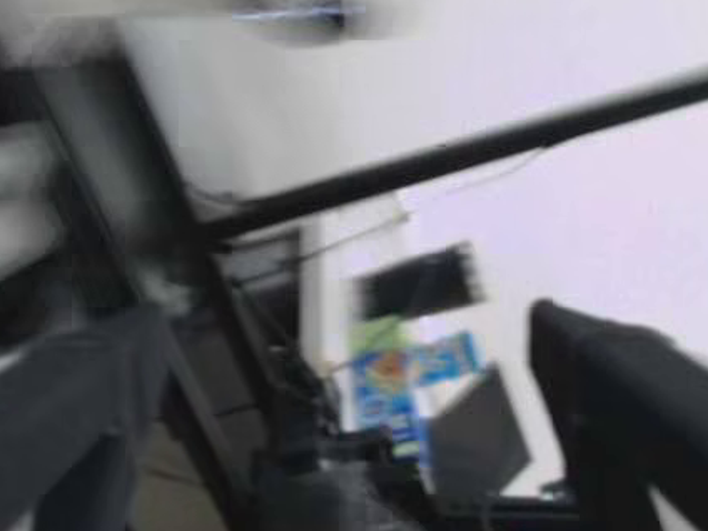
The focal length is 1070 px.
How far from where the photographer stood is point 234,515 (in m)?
0.650

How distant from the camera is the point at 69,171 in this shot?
1.908ft

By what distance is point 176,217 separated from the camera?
0.774m

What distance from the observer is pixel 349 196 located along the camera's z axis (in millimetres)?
801

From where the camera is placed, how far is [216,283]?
2.628ft

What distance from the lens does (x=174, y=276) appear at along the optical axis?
748mm

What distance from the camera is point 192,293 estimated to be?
2.619ft

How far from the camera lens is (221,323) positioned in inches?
31.91

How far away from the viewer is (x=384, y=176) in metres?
0.796
